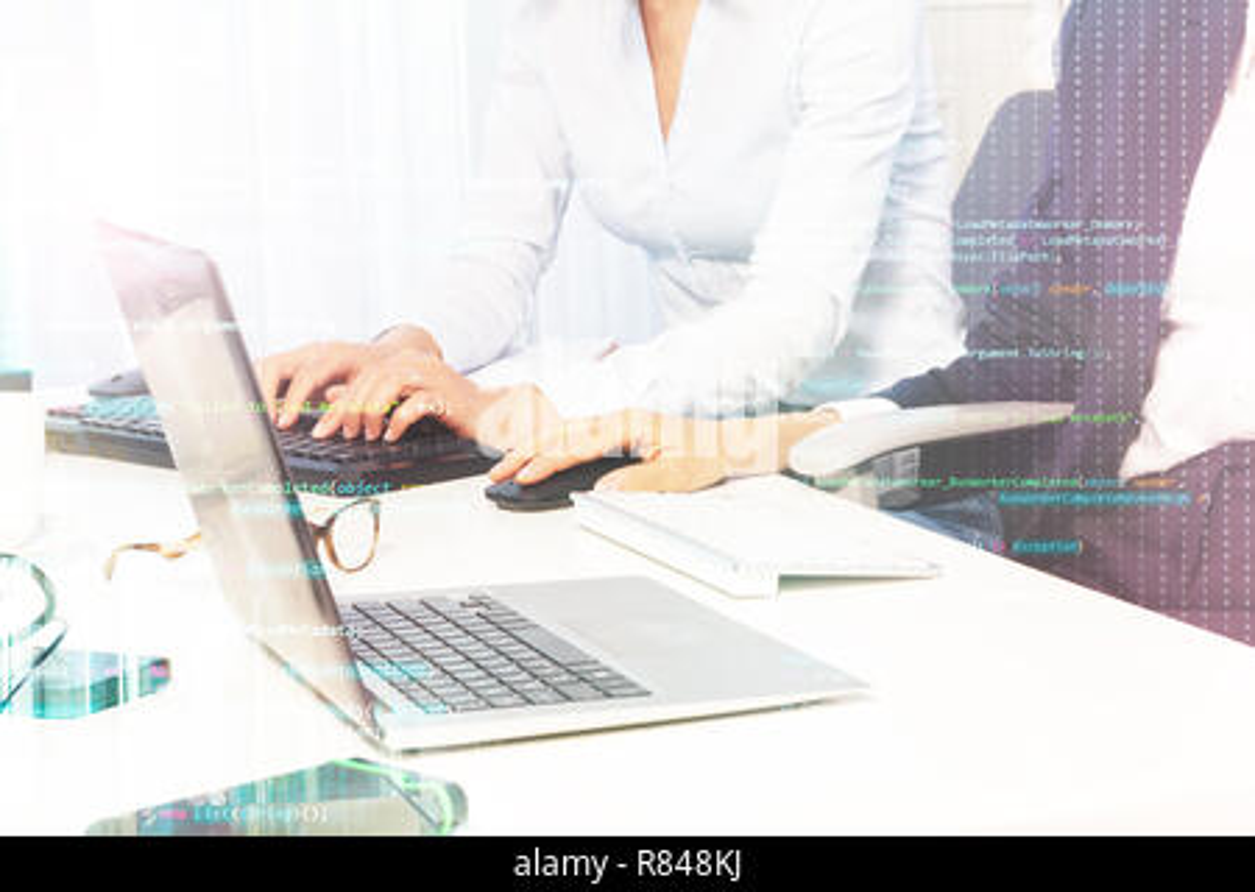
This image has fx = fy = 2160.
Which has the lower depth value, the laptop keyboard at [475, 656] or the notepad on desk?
The laptop keyboard is nearer.
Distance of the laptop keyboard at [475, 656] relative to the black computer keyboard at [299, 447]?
Close to 58.3 centimeters.
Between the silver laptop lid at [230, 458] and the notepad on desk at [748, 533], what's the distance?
~43.3 centimeters
